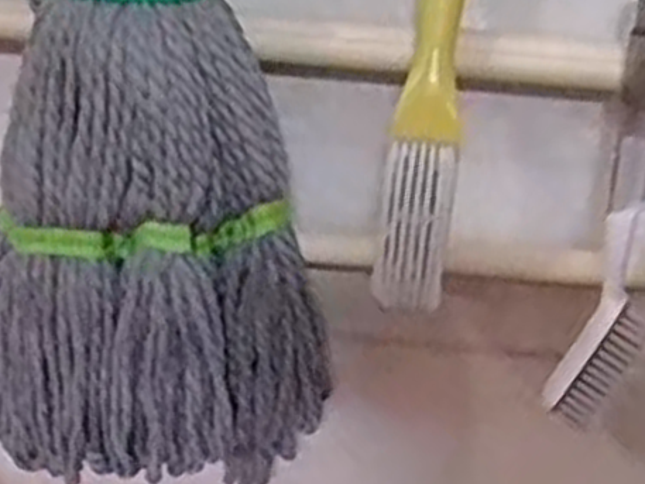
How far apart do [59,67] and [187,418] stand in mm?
185

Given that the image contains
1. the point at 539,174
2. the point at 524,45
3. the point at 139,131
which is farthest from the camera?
the point at 539,174

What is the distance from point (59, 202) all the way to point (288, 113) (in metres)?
0.156

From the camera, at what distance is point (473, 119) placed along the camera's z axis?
64.5 centimetres

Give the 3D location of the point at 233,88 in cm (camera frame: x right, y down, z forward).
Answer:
(-4.1, -7.1, 53.6)

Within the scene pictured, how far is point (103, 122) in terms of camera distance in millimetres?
518

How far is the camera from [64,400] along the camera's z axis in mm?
574

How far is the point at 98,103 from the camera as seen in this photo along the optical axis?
51.6 cm

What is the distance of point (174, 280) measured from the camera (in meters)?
0.544

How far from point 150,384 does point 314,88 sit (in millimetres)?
187

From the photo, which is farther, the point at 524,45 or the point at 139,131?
the point at 524,45

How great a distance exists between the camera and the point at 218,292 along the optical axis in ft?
1.893

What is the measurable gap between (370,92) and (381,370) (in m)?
0.172

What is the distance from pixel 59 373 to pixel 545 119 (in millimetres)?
300

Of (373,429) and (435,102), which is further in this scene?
(373,429)

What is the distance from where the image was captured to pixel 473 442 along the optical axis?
2.311 feet

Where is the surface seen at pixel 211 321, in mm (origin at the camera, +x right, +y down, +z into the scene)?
(-55, 39, 557)

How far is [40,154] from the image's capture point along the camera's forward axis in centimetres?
52.9

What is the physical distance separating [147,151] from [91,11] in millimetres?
65

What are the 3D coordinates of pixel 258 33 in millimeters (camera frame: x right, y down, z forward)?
(-32, -104, 579)

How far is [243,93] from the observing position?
0.540 meters

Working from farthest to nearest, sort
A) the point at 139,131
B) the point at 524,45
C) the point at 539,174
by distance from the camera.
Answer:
the point at 539,174
the point at 524,45
the point at 139,131
